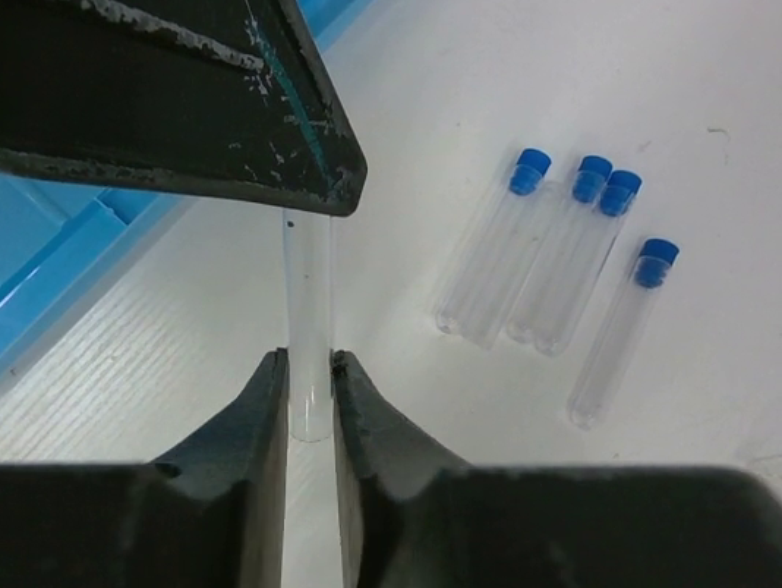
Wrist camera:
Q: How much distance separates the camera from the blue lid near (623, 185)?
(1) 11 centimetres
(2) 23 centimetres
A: (2)
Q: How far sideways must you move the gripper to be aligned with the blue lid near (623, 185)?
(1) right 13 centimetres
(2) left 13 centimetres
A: (1)
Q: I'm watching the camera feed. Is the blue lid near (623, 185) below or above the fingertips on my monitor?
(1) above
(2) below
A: (1)
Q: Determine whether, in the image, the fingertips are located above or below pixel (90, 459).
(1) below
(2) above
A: (2)
